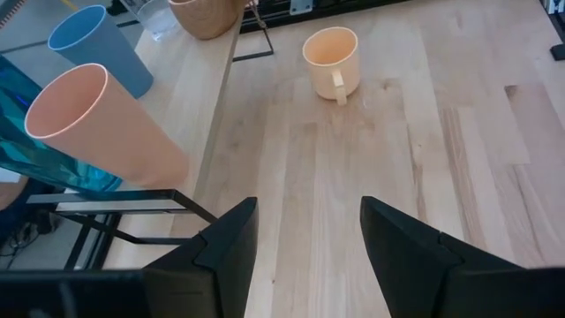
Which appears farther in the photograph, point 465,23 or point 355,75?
point 465,23

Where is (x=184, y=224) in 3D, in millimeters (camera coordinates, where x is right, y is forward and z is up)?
(-162, 465, -103)

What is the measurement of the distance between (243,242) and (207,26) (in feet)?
1.397

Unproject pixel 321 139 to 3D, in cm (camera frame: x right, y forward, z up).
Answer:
(6.1, 47.0, 3.7)

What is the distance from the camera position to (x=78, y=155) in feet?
0.744

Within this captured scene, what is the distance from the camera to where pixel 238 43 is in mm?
667

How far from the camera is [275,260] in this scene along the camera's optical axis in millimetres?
394

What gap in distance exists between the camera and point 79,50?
33.2cm

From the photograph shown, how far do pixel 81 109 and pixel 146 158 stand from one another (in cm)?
7.2

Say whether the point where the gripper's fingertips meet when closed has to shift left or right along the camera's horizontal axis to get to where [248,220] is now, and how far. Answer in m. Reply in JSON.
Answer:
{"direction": "left", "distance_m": 0.021}

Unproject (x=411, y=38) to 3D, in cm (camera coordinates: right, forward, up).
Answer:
(23.5, 52.5, 22.8)

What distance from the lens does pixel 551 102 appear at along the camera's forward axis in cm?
39.2

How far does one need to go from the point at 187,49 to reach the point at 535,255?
1.737 ft

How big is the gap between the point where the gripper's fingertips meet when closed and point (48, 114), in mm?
255

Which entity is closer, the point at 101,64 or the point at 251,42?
the point at 101,64

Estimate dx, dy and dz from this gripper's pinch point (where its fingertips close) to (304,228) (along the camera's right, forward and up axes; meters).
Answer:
(0.017, 0.296, -0.075)

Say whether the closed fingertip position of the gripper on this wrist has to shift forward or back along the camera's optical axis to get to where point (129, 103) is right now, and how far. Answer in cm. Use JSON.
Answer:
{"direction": "forward", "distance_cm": 13.3}

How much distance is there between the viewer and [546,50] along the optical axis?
0.435 m

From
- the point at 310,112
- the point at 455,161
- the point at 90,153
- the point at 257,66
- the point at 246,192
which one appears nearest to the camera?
the point at 90,153

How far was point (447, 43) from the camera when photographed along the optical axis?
0.496 m

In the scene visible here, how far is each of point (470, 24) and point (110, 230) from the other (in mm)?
696

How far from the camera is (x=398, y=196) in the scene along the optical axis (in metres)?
0.388

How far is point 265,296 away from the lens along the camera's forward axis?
0.374m

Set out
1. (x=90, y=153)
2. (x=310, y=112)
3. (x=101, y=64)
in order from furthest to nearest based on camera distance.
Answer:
(x=310, y=112)
(x=101, y=64)
(x=90, y=153)

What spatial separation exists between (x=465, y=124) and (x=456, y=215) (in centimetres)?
14.2

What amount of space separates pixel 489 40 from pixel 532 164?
0.238 metres

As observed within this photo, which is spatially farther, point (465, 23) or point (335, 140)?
point (465, 23)
